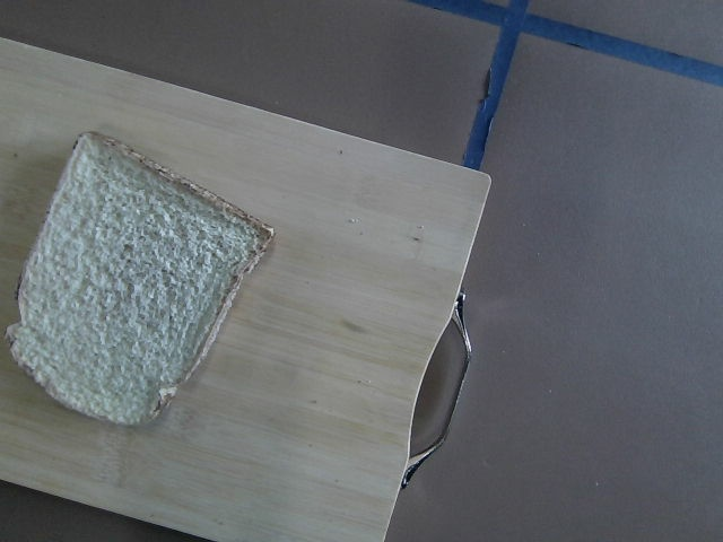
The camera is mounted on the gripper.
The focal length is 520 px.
<question>Depth estimate for the spot at (279, 343), please. Give it in mm. Number only.</question>
<answer>287</answer>
<question>Where in the image do you see the bread, and how far from the camera (in mm)? Write unknown for anything that's not in the picture.</question>
<answer>(130, 294), 282 millimetres</answer>
<question>Do you have the board in sight?</question>
<answer>yep</answer>
<question>Give the depth of the spot at (198, 456) relative to the camera. Give it in mm. Number only.</question>
<answer>294</answer>
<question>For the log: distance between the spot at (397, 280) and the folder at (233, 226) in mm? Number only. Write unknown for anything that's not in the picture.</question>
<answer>unknown</answer>
